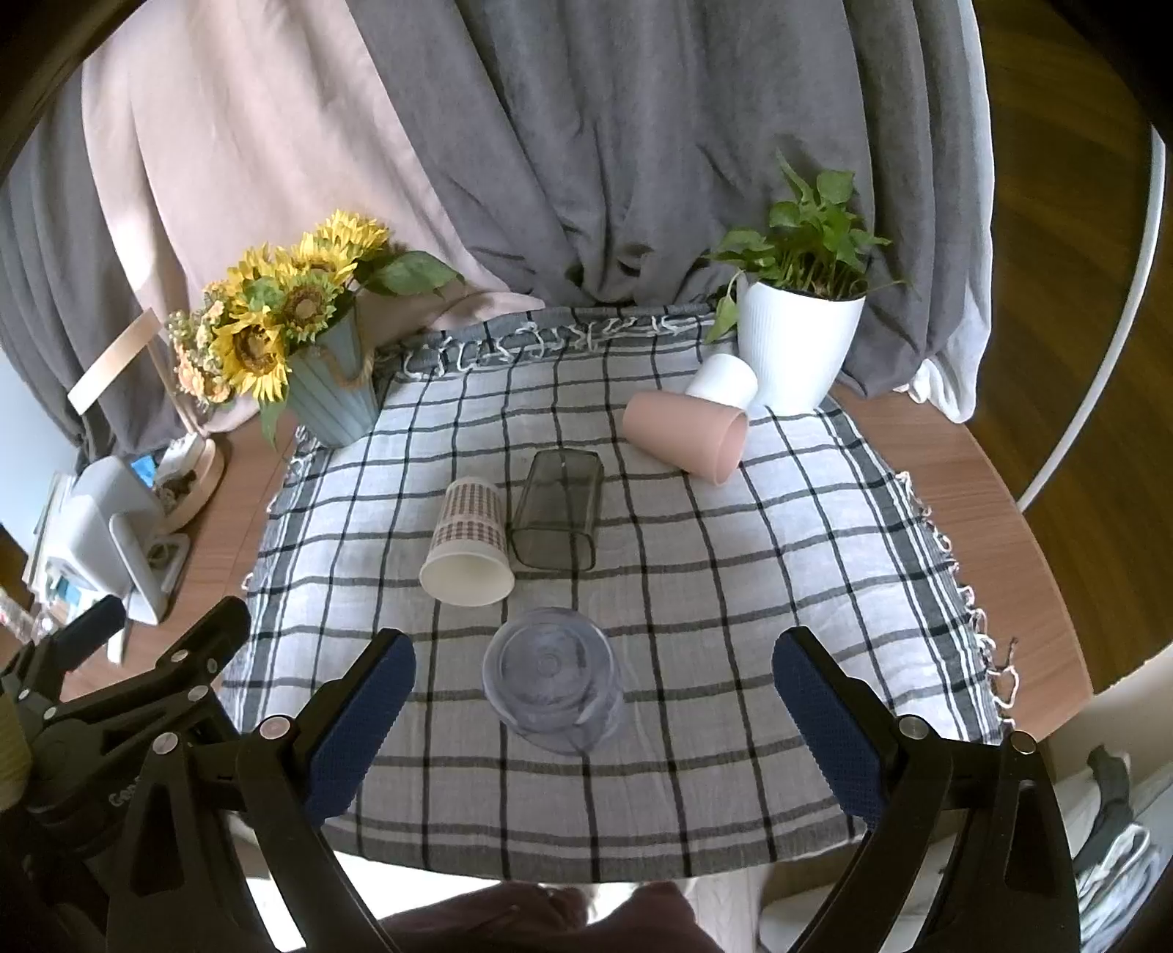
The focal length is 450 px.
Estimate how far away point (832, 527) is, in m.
0.37
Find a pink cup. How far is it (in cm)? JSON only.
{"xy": [694, 435], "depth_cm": 38.4}
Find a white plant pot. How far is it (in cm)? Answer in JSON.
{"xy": [796, 339], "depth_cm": 39.3}
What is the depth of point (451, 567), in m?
0.33
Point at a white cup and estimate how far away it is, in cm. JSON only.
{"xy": [726, 382], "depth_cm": 43.1}
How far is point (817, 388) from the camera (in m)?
0.45
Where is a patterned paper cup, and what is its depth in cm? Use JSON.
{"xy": [466, 567], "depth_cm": 32.8}
